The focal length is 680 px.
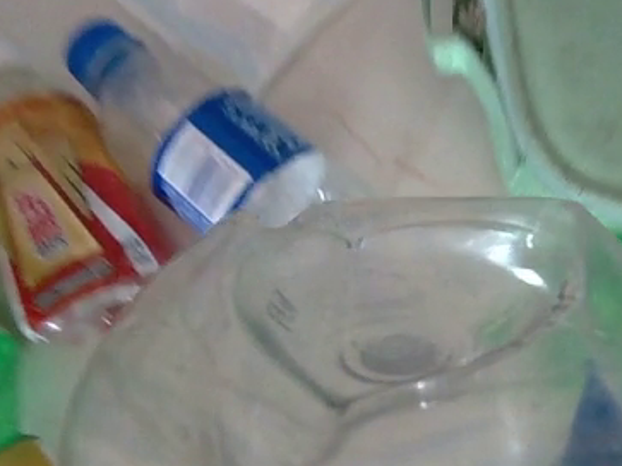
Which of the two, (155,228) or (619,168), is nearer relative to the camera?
(619,168)

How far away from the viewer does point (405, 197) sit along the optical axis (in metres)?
0.296

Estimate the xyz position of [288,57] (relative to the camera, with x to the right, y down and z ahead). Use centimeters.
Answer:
(-0.9, -8.1, 31.9)

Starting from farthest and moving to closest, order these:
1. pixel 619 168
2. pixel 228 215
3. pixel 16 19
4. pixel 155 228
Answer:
1. pixel 16 19
2. pixel 155 228
3. pixel 228 215
4. pixel 619 168

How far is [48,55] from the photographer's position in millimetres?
347

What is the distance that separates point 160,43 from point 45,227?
115mm

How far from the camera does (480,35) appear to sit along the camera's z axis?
0.230 m

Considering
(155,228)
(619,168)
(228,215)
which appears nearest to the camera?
(619,168)

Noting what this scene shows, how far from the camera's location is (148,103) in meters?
0.270

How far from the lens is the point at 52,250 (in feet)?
0.865

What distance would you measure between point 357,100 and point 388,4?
4.8 centimetres

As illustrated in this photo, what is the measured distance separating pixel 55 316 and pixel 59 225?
3.4 cm

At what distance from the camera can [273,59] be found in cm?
31.9

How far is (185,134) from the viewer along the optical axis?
0.853 ft

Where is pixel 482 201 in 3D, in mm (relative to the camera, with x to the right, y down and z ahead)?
(72, -13, 279)

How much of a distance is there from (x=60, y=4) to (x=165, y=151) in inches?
5.41

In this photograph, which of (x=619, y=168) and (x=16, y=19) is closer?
(x=619, y=168)

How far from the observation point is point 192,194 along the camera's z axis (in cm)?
25.9

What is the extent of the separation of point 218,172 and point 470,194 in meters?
0.110

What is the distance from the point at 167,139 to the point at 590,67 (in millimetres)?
153

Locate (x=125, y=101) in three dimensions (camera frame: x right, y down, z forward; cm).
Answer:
(-7.1, -5.1, 27.6)

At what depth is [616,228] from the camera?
226 millimetres
